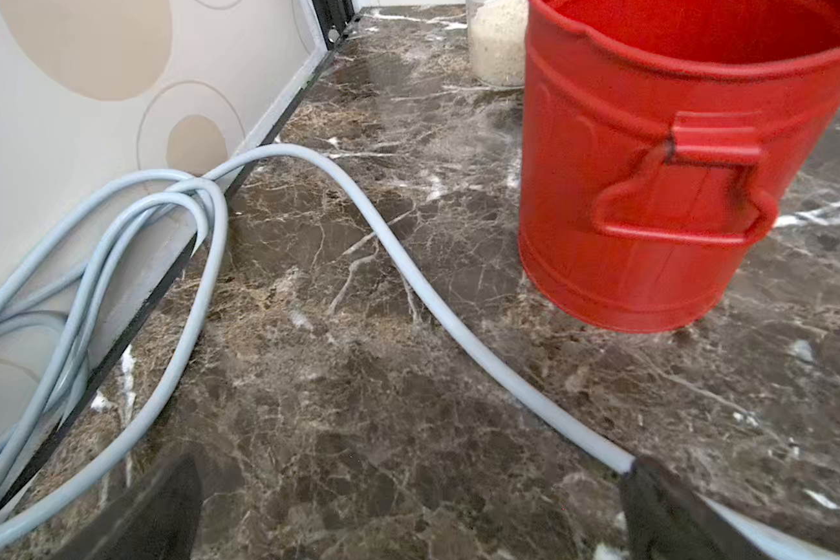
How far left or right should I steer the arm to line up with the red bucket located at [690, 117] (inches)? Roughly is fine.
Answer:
3 to the right
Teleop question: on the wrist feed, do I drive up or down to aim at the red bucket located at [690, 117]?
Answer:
up
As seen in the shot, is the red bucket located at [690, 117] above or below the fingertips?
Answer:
Above.
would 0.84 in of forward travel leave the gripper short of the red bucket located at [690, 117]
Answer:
Yes.
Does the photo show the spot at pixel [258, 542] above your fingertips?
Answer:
No.
